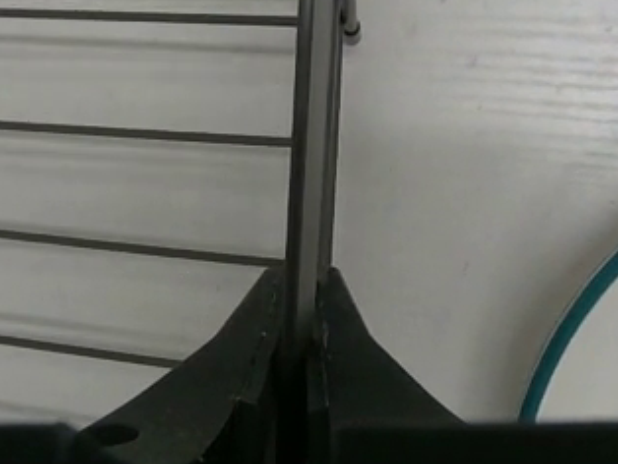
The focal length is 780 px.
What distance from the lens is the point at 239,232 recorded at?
9.27 inches

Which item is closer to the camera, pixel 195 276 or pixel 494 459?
pixel 494 459

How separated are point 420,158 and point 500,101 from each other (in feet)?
0.090

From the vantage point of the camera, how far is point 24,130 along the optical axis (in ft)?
0.819

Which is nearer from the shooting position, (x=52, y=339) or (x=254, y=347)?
(x=254, y=347)

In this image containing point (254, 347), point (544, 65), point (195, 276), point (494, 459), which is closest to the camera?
point (494, 459)

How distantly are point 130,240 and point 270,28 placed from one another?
0.079 metres

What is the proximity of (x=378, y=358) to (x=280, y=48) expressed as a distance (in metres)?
0.147

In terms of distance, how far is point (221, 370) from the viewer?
0.095 meters

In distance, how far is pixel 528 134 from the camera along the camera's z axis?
0.212 m

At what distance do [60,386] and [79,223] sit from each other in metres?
0.053

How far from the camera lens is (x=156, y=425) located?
3.08 inches

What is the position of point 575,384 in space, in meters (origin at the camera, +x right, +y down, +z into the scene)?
(0.067, 0.038, 0.195)

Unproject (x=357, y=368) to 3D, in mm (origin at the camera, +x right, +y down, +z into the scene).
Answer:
(6, 16, 95)

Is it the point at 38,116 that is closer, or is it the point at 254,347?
the point at 254,347

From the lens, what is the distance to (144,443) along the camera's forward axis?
0.235ft

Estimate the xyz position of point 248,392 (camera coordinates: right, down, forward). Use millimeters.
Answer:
(-7, 18, 89)

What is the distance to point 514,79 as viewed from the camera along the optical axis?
21.2cm

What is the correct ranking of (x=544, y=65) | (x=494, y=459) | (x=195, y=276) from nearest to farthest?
(x=494, y=459), (x=544, y=65), (x=195, y=276)

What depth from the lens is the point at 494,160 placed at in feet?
0.706

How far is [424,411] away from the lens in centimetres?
8.2

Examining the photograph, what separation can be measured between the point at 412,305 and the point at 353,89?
6.5 centimetres

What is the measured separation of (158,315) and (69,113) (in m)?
0.070
